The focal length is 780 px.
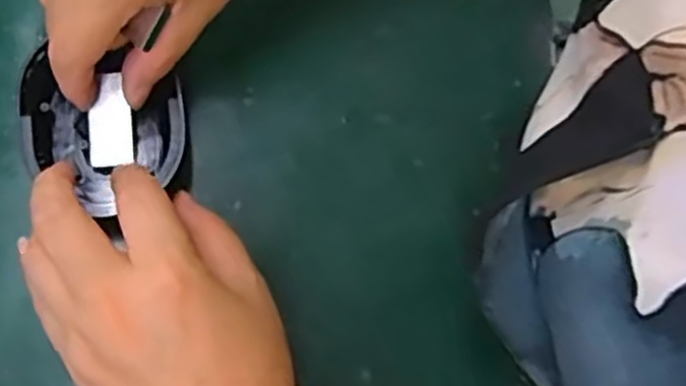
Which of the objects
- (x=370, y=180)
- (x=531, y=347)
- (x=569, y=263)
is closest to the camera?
(x=569, y=263)

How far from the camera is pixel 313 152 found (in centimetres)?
36.4

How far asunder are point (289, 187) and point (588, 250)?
0.466 feet

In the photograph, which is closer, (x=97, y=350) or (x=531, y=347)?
(x=97, y=350)

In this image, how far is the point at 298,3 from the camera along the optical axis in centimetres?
38.5

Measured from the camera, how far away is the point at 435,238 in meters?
0.363

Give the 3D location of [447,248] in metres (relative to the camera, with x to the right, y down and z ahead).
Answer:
(0.044, 0.024, 0.363)

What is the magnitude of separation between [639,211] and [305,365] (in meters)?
0.150

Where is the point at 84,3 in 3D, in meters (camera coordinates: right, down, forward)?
(-0.099, -0.073, 0.284)

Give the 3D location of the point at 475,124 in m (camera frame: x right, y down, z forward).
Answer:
(0.059, -0.033, 0.381)

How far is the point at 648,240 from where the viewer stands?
0.776 ft

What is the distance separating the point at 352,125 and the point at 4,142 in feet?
0.539

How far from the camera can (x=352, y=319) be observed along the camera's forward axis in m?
0.347

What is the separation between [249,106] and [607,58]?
16.2cm

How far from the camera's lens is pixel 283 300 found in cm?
34.2

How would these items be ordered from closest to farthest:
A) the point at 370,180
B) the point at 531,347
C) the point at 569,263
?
the point at 569,263
the point at 531,347
the point at 370,180

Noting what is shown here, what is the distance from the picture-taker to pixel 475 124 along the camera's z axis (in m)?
0.381

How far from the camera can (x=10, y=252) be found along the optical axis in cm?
33.2

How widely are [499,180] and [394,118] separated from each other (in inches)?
2.16

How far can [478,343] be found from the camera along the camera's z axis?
0.354m

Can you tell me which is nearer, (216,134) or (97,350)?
(97,350)

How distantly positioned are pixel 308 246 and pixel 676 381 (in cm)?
16.5

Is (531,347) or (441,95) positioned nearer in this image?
(531,347)
